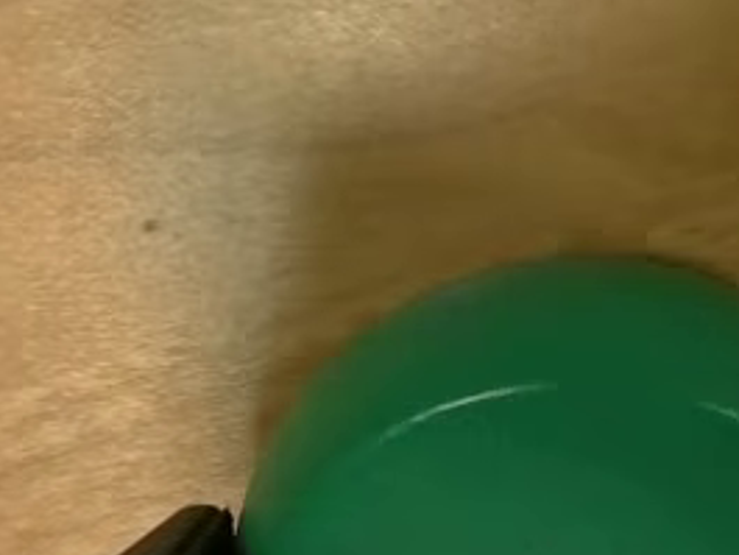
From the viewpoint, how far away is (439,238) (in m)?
0.10

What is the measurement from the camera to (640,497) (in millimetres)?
76

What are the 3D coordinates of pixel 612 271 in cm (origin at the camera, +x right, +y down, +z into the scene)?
(1.9, 0.0, 8.6)

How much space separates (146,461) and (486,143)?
0.148 ft

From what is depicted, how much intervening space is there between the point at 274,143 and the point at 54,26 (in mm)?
20

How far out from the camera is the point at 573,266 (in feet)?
0.29

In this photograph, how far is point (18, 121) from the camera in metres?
0.10

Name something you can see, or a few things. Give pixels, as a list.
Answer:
- smooth dark green ring (587, 475)

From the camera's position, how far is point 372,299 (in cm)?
9.8

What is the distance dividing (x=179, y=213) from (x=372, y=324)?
0.78 inches

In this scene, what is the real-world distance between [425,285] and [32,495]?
0.146ft

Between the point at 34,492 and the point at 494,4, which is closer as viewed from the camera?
the point at 494,4

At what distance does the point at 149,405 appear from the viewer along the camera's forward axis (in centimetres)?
10.7

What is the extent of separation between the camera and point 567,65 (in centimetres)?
8.7

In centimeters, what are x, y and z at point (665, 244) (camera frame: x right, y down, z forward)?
(2.5, -0.3, 9.1)

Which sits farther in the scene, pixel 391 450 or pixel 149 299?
pixel 149 299

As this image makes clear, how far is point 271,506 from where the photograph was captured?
87 mm
